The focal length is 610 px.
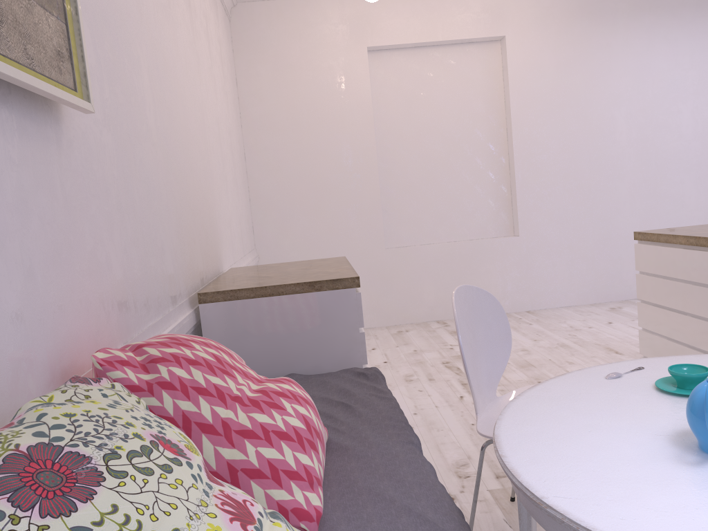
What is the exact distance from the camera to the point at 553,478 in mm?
1071

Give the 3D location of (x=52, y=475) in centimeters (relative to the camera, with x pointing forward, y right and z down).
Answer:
(66, -33, 23)

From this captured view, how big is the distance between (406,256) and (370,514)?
430 centimetres

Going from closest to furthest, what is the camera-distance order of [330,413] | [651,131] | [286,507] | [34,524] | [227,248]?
[34,524] < [286,507] < [330,413] < [227,248] < [651,131]

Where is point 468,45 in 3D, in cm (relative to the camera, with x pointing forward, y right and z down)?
(553, 103, -199)

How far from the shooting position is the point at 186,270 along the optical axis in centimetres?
249

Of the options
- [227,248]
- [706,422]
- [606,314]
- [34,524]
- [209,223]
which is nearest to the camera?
[34,524]

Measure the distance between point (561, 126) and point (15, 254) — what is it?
17.1ft

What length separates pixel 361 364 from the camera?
2.53 m

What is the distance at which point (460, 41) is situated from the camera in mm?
5479

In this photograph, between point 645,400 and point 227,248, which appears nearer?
point 645,400

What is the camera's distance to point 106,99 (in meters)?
1.69

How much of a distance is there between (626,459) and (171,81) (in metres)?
2.24

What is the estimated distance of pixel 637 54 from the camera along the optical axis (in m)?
5.51

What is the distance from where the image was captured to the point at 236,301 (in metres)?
2.47

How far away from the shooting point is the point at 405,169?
560cm

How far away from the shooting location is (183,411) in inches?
47.2

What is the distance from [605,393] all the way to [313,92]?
438cm

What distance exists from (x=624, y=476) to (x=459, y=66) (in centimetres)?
501

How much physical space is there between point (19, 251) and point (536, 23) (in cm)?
529

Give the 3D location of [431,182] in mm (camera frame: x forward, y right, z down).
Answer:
(5627, 708, -765)

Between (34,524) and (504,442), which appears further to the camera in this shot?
(504,442)

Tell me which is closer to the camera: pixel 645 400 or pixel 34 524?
pixel 34 524
